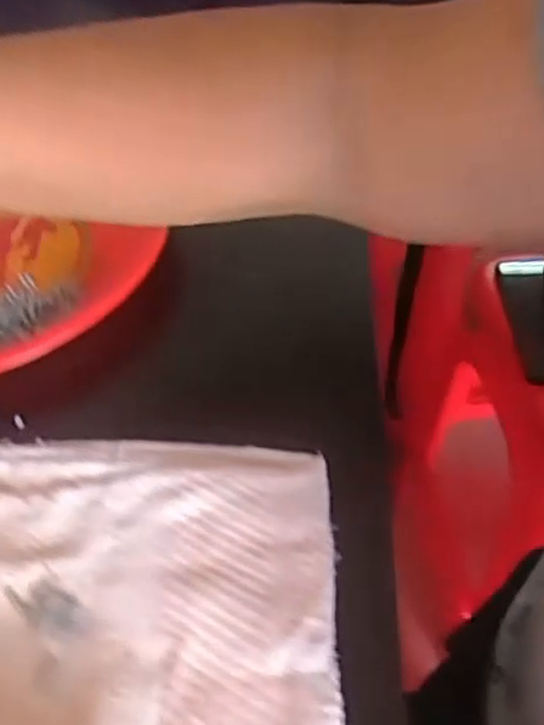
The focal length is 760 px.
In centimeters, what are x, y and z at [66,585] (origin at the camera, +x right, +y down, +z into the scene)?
(-8.1, 8.8, 30.2)

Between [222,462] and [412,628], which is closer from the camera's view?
[222,462]

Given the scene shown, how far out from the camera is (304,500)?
0.323m

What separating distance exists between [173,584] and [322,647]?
0.063 m

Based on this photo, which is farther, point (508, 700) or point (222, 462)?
point (508, 700)

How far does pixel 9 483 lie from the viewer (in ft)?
1.115

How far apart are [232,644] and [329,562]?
4.9cm

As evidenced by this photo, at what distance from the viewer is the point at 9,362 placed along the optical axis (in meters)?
0.367

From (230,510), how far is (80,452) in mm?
78

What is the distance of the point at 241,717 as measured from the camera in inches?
10.50

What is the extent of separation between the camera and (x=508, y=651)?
408mm

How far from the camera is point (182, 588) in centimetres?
29.9

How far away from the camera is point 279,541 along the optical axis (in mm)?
310

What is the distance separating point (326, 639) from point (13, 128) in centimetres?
21.7

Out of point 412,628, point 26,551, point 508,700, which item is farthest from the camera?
point 412,628

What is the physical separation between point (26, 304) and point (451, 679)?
34.4 centimetres

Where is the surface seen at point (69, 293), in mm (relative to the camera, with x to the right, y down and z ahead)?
(-112, -38, 418)

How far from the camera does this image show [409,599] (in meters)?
0.918

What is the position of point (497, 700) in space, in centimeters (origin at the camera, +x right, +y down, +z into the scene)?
(11.2, 16.8, 38.9)

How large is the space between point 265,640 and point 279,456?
8.6cm

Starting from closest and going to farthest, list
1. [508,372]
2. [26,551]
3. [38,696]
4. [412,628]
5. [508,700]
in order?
[38,696], [26,551], [508,700], [508,372], [412,628]

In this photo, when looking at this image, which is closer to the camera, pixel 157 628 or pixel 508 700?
pixel 157 628

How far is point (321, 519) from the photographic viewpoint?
317mm
